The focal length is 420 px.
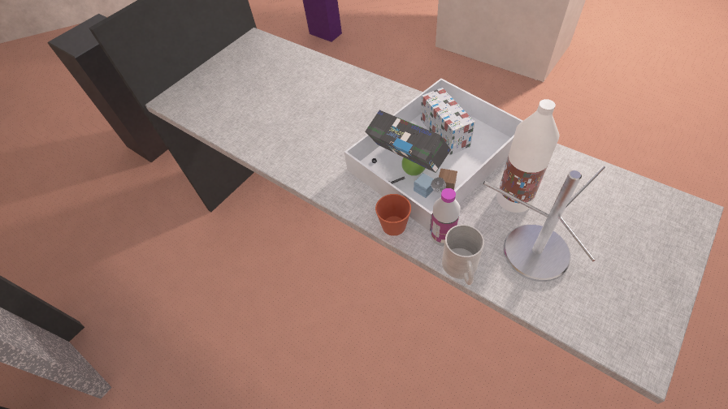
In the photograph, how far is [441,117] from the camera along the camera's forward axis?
1.14m

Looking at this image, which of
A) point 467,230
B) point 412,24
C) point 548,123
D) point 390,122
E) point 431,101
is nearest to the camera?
point 548,123

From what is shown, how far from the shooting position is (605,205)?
41.23 inches

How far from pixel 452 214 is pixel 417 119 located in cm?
45.5

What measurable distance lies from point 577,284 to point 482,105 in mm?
552

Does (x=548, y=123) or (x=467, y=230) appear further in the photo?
(x=467, y=230)

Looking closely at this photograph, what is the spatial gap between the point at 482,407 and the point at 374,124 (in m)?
0.97

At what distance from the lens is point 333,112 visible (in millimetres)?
1329

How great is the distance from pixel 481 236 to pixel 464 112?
0.40 metres

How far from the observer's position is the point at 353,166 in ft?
3.73

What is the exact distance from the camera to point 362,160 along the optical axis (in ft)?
3.92

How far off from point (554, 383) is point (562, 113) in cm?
132.9

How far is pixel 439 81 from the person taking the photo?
126.1 centimetres

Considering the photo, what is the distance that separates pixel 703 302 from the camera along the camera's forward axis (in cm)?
150.8

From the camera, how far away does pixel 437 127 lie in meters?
1.18

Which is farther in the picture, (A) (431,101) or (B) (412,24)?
(B) (412,24)

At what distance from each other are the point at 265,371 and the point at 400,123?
100.2 centimetres

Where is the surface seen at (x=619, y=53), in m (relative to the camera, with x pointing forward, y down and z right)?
(2.357, -0.846, 1.427)

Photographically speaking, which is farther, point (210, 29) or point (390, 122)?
point (210, 29)

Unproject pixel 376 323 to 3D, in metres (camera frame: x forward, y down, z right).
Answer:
(1.558, 0.439, 0.047)

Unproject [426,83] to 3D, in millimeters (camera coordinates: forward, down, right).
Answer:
(2334, -667, 344)

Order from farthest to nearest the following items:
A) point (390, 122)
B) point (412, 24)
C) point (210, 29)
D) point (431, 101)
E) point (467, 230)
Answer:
1. point (412, 24)
2. point (210, 29)
3. point (431, 101)
4. point (390, 122)
5. point (467, 230)

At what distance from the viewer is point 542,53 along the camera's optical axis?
215.4 centimetres
